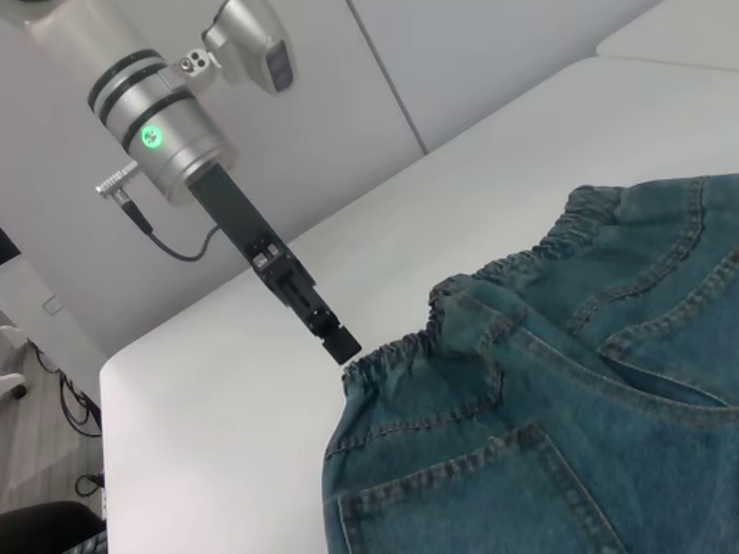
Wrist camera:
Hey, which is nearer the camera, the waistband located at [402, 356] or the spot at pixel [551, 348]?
spot at pixel [551, 348]

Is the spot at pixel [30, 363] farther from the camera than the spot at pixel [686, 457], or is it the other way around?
spot at pixel [30, 363]

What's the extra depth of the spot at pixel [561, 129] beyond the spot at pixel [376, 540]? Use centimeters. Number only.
36.8

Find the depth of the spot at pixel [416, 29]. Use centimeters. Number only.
85.0

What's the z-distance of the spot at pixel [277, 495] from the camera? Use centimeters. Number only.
53.0

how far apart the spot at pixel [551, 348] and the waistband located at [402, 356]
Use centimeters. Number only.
11.6

